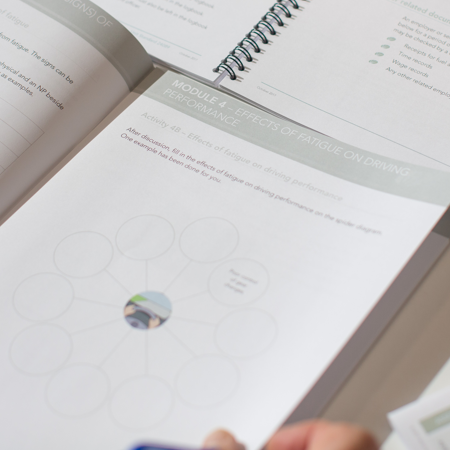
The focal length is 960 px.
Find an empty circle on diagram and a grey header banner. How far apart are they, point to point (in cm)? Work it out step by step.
Empty circle on diagram: at (141, 402), depth ≈ 45.3 cm
Grey header banner: at (305, 143), depth ≈ 53.5 cm
Offset across the image ≈ 14.6 cm
Depth offset = 53.5 − 45.3 = 8.2 cm
Total distance = √(offset across the image² + depth offset²) = √(14.6² + 8.2²) = 16.7 cm
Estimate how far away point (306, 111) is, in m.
0.567
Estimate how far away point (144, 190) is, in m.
0.521
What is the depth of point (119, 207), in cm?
51.5
